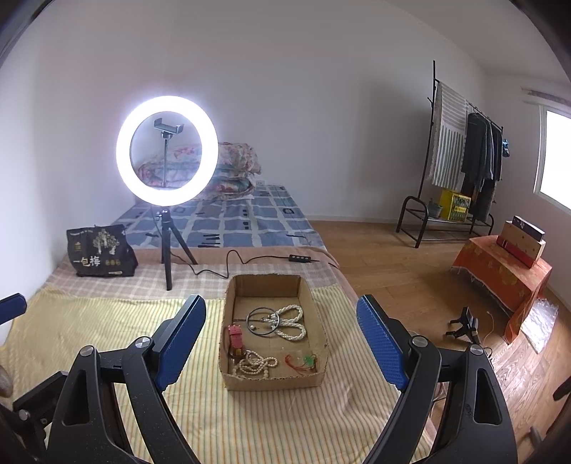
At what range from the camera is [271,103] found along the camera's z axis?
146.2cm

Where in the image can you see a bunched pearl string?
[253, 366]

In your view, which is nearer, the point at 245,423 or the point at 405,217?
the point at 245,423

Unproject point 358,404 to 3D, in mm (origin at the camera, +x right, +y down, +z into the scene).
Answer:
(132, 285, 278)

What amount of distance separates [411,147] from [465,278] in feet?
4.308

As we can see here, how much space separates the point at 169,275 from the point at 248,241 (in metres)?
0.355

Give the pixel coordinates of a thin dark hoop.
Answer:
(262, 321)

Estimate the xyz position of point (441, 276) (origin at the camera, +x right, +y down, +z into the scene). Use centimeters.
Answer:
(111.8, 27.6, 121.8)

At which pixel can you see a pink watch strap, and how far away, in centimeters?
(236, 339), 33.5 centimeters

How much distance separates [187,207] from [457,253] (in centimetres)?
221.2

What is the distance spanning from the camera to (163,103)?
35.1 centimetres

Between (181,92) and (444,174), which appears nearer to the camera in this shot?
(181,92)

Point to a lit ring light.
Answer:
(167, 151)

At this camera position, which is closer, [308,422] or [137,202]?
[308,422]

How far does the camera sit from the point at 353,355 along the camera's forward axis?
374mm

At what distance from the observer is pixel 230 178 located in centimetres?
121.0

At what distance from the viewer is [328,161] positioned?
173.5cm

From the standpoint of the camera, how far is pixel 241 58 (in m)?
1.255

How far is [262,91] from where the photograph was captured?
55.44 inches

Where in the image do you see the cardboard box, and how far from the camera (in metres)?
(264, 286), 0.507 metres

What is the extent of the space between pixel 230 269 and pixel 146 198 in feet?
1.001

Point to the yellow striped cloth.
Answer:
(107, 321)

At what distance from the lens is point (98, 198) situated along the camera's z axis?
0.746 meters
